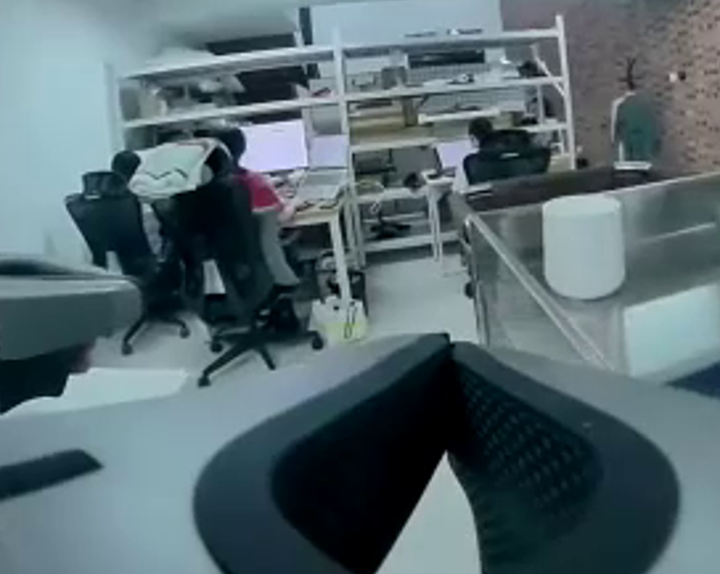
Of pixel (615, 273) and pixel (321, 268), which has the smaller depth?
Pixel (615, 273) is nearer the lens.

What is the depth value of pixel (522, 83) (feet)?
It's roughly 8.9 ft from the lens.

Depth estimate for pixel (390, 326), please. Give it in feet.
Somewhere near 8.1 ft.

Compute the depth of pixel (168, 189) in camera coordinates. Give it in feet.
Approximately 4.8 ft.

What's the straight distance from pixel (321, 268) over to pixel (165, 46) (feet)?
Just about 10.1 ft.

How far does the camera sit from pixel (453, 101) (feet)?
9.9 ft or so.

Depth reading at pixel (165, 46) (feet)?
Maybe 12.1 ft.

